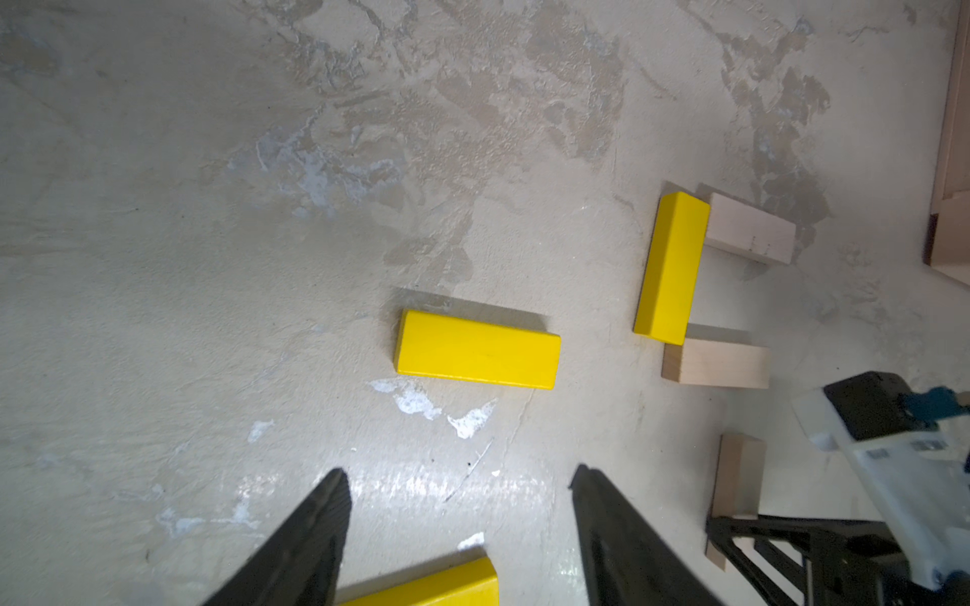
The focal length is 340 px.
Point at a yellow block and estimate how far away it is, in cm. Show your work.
Location: (449, 348)
Opposite edges: (398, 340), (557, 365)
Apparent size = √((557 − 398)² + (365 − 340)²) = 161 px
Real size ≈ 9.0 cm
Depth = focal length × real size / apparent size = 340 × 9.0 / 161 = 19.0 cm
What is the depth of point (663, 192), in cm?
23.6
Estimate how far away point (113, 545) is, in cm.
14.7
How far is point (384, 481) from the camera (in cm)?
18.3
